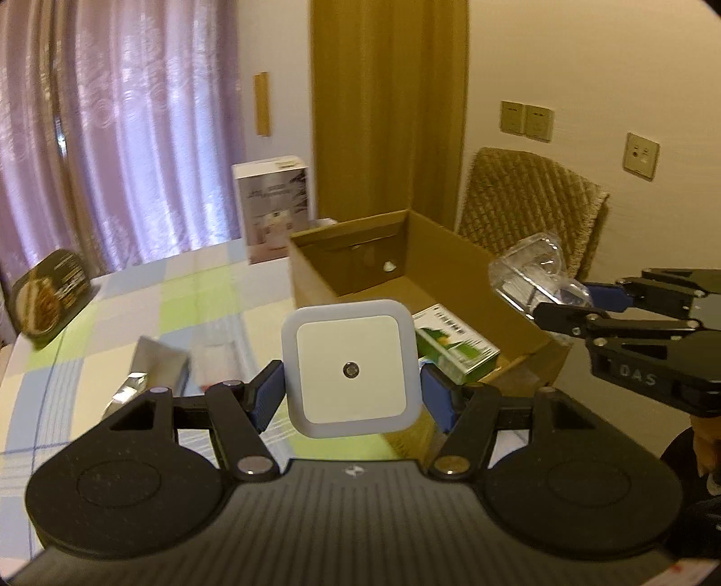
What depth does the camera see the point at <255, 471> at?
5.7 cm
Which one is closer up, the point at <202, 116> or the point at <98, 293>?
The point at <98, 293>
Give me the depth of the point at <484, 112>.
84.0 cm
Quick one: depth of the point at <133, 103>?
103.3 cm
